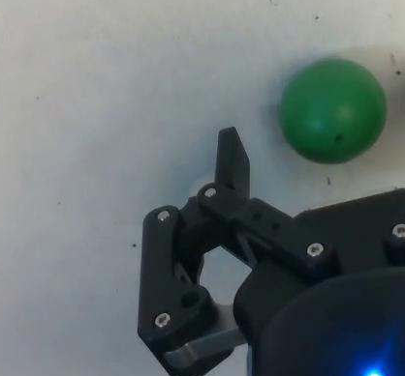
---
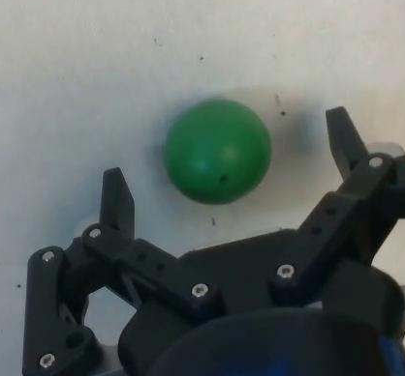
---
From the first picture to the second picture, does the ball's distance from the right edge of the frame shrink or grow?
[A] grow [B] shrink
A
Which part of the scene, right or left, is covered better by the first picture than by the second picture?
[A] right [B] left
B
